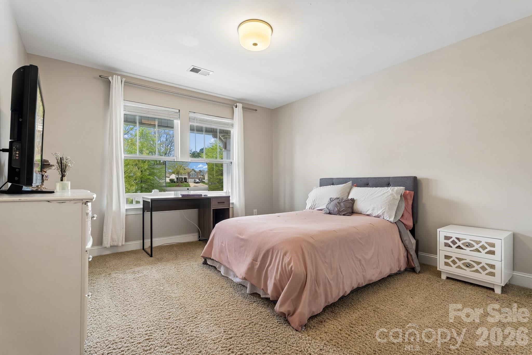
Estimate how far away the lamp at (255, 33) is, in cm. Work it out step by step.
Edge pixels: (237, 31), (272, 31)
True size ≈ 34.5 cm
Size in the image = 272 - 237 = 35 px
Focal length ≈ 240 px
Depth = focal length * true size / size in the image = 240 * 34.5 / 35 = 236.6 cm
